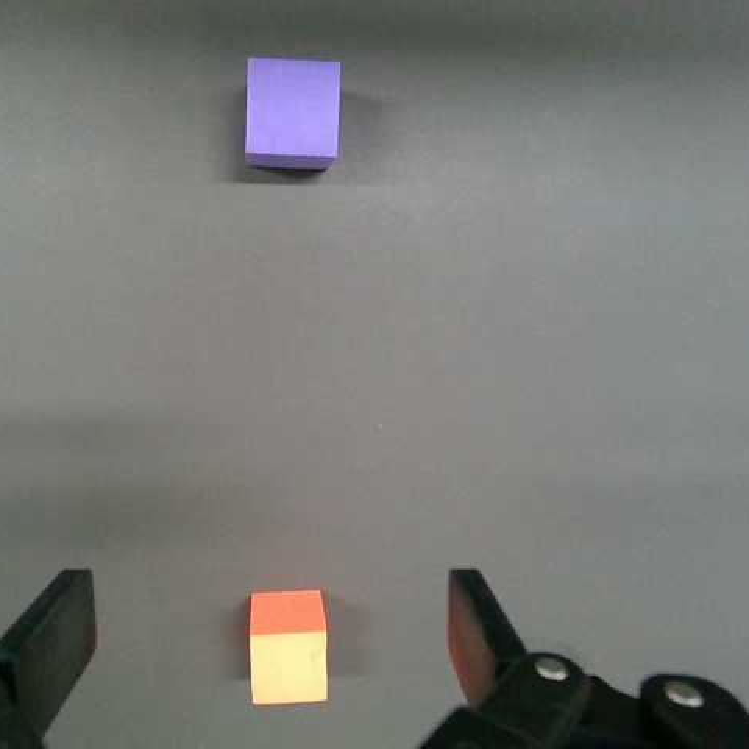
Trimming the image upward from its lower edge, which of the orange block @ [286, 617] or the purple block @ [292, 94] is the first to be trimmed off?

the orange block

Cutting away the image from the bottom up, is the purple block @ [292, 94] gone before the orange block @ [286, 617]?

no

